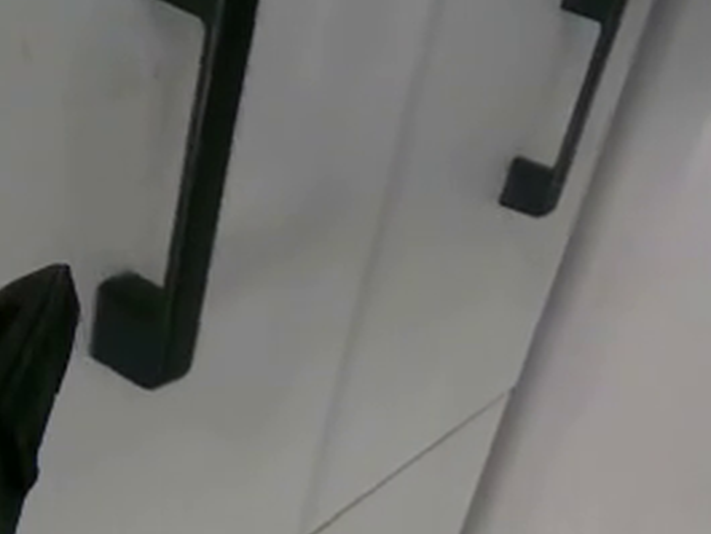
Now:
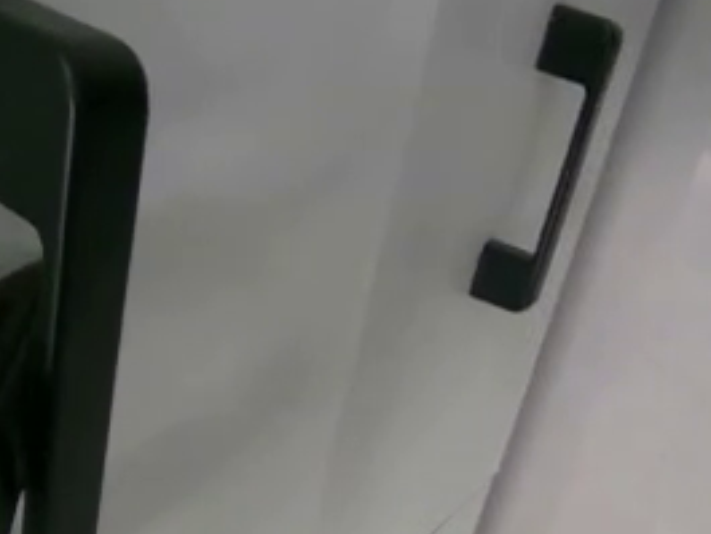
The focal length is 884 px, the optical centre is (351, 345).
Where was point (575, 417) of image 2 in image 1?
[589, 355]
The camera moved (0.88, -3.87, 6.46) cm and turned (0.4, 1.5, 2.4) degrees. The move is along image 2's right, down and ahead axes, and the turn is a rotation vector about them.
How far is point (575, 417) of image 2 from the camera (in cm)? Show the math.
Match in image 1: (589, 355)
Lens distortion: small
Without the rotation = (589, 355) rotated by (-0.4, -1.5, -2.4) degrees = (565, 352)
Disparity in y = 352 - 417 = -65 px
Pixels from centre = 352 - 345 = 7 px
Depth = (focal length × move down - pixels from centre × move ahead) / disparity = (884 × (-3.87) - 7 × 6.46) / (-65) = (-3421.08 - 45.22) / (-65) = -3466.3 / (-65) = 53.3 cm
